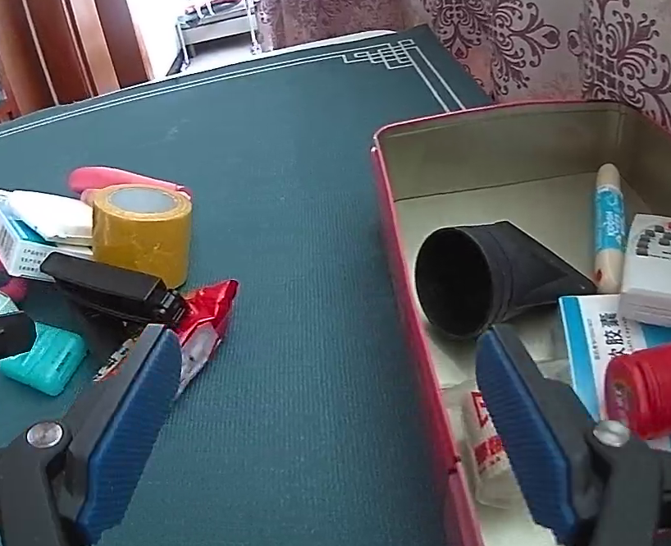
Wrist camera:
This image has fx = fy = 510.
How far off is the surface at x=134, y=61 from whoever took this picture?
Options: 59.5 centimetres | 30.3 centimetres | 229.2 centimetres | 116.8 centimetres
229.2 centimetres
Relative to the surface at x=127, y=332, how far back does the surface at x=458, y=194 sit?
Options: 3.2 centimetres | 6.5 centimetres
6.5 centimetres
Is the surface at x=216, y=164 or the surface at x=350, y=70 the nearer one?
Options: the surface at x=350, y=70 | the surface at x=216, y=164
the surface at x=216, y=164
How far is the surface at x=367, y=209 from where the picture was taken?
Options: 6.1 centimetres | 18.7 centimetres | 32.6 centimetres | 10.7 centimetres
32.6 centimetres
